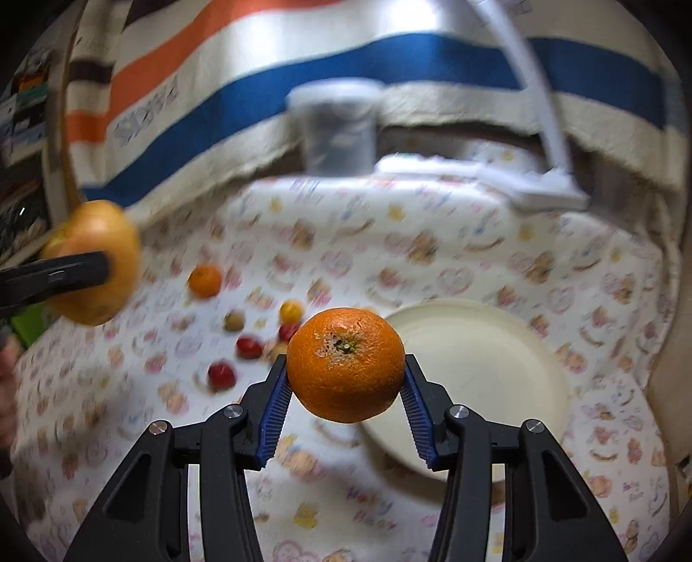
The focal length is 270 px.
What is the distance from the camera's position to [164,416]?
176mm

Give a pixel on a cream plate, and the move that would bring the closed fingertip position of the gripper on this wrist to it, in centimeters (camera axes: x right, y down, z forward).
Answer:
[489,372], offset (12.9, 3.6, 7.8)

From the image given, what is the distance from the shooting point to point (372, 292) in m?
0.29

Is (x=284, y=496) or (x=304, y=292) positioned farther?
(x=304, y=292)

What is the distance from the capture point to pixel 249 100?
0.21 m

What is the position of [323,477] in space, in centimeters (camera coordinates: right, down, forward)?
(-1.5, 12.6, 14.7)

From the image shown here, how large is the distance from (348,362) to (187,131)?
0.31 meters

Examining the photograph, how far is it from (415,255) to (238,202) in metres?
0.21

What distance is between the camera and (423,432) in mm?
72

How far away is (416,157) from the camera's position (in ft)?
0.86

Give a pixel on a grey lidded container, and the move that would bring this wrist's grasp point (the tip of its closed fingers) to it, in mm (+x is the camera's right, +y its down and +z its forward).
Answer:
[335,130], offset (-11, -195, 97)

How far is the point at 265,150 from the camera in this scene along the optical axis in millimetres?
253

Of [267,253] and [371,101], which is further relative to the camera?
[267,253]

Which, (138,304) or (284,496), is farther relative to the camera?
(138,304)

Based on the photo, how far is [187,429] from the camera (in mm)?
65

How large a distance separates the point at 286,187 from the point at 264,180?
38 mm

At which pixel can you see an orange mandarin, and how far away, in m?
(346, 363), 0.089 m

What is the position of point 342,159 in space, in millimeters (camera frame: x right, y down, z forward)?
(-4, -134, 245)

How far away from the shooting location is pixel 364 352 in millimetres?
92

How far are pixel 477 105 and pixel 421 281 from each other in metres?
0.23
